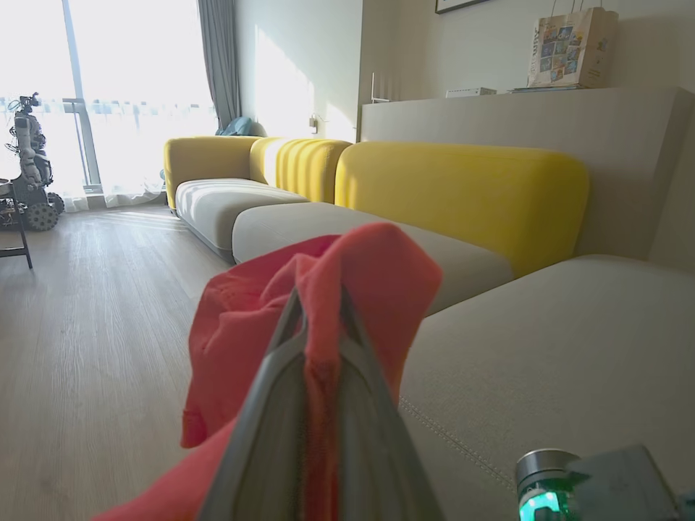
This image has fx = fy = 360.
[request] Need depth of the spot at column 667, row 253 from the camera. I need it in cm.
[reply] 135
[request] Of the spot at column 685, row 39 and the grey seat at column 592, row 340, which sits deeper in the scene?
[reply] spot at column 685, row 39
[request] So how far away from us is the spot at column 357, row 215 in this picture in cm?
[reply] 158
